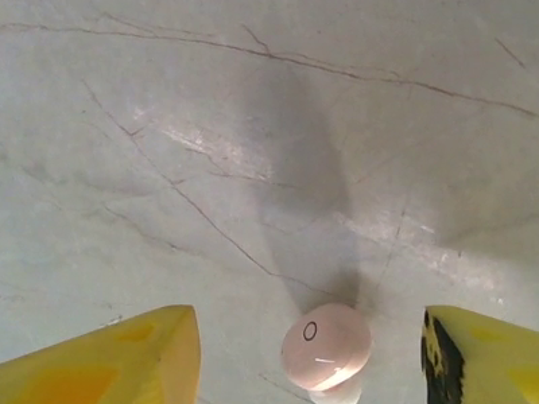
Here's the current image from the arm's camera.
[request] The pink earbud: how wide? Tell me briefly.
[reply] Just about 1.9 centimeters.
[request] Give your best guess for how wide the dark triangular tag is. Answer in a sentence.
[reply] I don't see a dark triangular tag.
